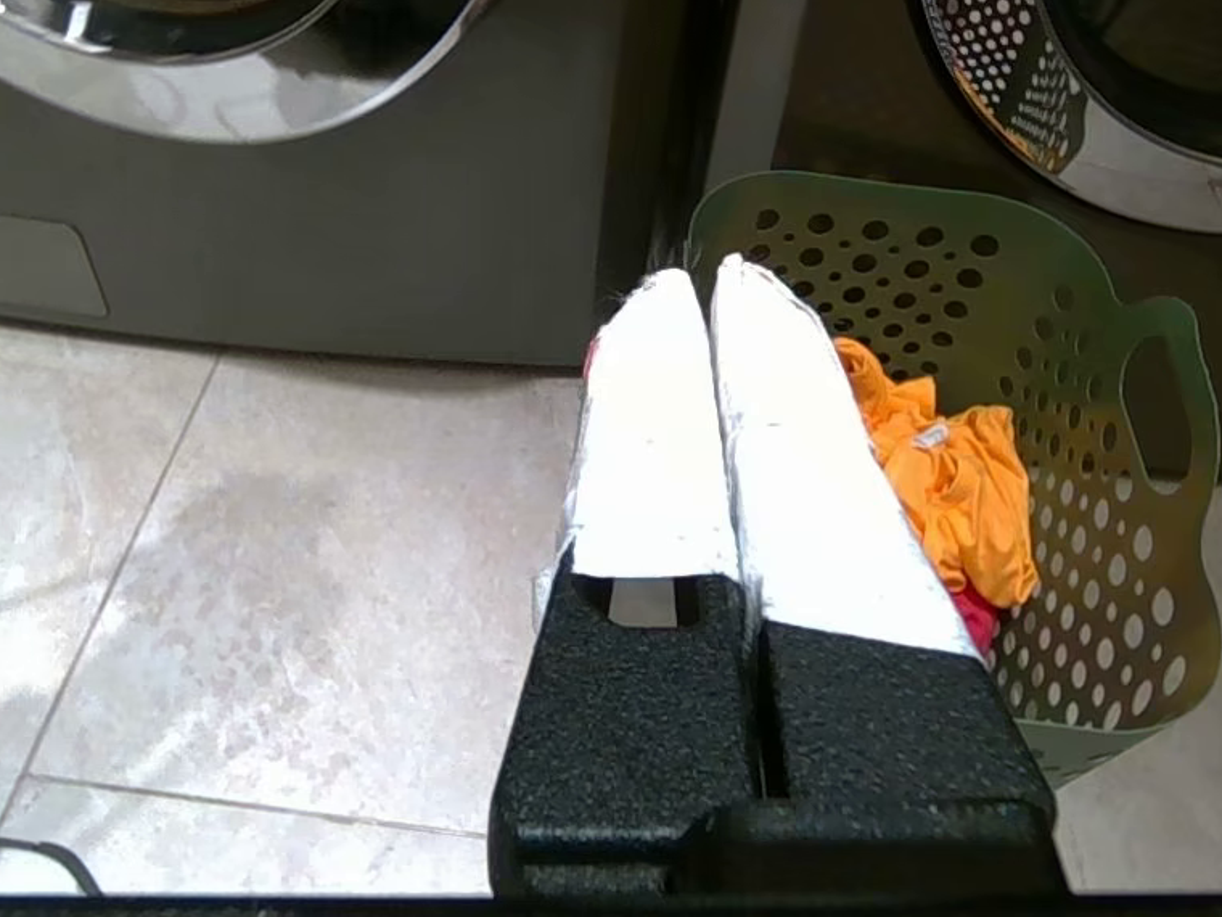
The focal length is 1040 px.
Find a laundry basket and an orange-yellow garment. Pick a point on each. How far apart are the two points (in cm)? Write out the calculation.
Laundry basket: at (947, 275), depth ≈ 76.3 cm
Orange-yellow garment: at (955, 472), depth ≈ 71.2 cm
Gap across the image ≈ 13.8 cm
Depth gap = 76.3 - 71.2 = 5.1 cm
Distance = √(gap across the image² + depth gap²) = √(13.8² + 5.1²) = 14.7 cm
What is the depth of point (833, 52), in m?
0.69
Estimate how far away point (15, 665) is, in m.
0.75
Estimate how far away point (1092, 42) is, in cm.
65.9
